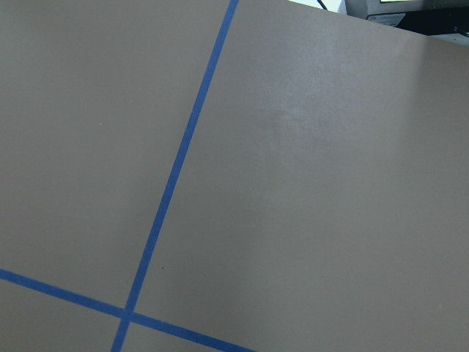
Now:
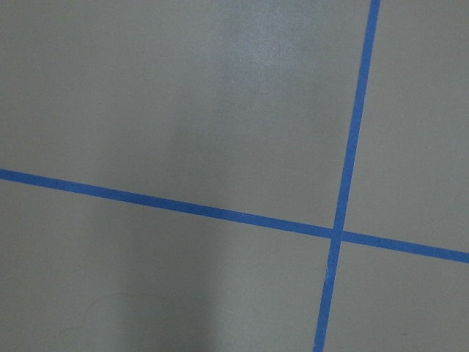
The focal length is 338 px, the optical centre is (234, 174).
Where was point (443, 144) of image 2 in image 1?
out of view
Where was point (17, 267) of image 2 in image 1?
out of view
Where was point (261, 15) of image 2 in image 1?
[434, 202]
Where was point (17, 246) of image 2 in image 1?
out of view
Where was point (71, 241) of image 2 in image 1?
out of view
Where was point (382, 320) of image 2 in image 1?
out of view
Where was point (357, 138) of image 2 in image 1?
out of view
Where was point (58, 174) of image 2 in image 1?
[233, 338]
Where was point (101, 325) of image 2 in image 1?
out of view
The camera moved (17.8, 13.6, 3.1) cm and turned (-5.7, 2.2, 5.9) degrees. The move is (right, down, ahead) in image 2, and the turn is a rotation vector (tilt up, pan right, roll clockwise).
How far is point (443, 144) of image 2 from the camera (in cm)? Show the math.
Match in image 1: out of view, so can't triangulate
Depth ~ 34.6 cm
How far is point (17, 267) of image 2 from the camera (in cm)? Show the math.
Match in image 1: out of view, so can't triangulate
Depth ~ 33.4 cm
